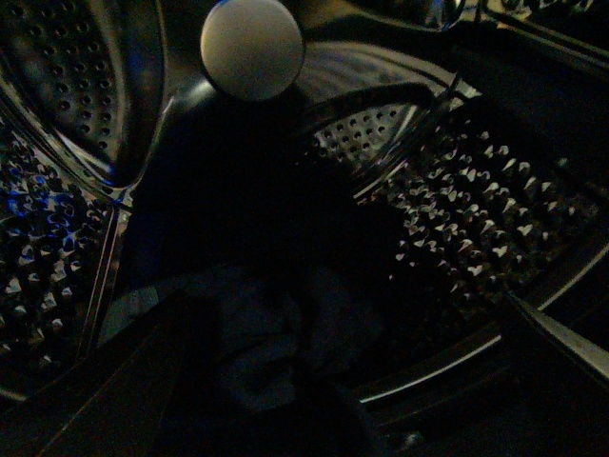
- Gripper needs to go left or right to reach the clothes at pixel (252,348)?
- left
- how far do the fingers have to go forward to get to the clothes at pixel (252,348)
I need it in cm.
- about 10.8cm
